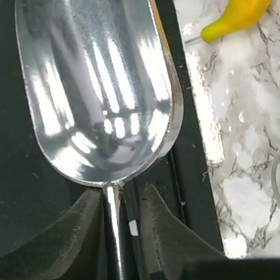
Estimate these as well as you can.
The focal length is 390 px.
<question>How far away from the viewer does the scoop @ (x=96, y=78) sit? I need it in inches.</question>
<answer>6.0 inches</answer>
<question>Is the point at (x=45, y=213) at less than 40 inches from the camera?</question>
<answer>Yes</answer>
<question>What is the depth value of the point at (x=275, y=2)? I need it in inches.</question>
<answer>14.4 inches</answer>
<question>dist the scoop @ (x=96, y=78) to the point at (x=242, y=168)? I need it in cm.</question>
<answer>24.7 centimeters</answer>
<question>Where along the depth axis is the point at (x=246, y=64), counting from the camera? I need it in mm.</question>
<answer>373 millimeters</answer>
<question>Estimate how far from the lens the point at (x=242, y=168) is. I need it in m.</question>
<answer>0.365 meters</answer>
